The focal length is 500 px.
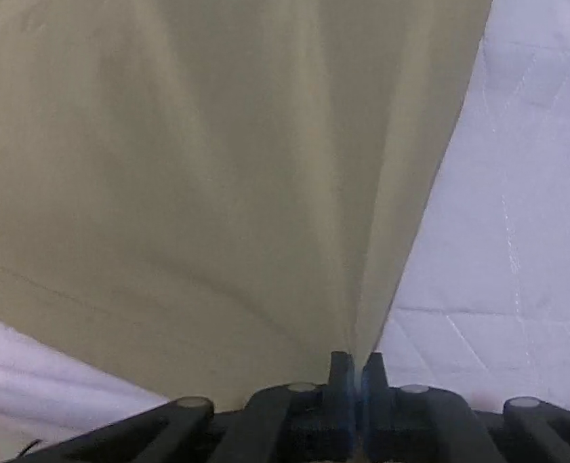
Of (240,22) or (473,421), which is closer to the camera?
(473,421)

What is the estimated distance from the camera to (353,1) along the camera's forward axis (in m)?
0.203

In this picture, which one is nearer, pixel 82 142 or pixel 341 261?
pixel 341 261

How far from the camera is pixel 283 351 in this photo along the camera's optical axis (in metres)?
0.155

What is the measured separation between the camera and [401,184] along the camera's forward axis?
0.557ft

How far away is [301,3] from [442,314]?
144 millimetres

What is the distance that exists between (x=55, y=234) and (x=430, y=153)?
0.145 metres

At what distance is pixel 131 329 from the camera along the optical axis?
0.164 m

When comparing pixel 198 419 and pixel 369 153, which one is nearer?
pixel 198 419

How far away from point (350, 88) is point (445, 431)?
5.49 inches

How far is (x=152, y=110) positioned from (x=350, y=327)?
4.45 inches

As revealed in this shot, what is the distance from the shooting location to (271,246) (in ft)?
0.544

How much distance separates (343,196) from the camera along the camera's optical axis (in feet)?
0.553

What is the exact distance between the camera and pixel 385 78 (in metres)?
0.185

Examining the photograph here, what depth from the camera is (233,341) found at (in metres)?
0.159

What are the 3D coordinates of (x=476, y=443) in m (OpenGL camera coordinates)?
(0.029, -0.033, -0.069)

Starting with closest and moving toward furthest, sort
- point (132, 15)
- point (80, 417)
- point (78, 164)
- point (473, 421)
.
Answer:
1. point (473, 421)
2. point (80, 417)
3. point (78, 164)
4. point (132, 15)

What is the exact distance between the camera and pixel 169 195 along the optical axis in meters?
0.176

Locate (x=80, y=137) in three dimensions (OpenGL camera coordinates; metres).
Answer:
(-0.084, 0.038, -0.190)

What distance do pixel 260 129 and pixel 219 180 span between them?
2.5 centimetres

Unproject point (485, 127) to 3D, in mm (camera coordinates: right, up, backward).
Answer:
(86, 46, -203)

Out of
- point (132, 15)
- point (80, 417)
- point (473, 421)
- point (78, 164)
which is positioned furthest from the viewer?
point (132, 15)

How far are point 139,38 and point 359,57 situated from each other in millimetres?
98
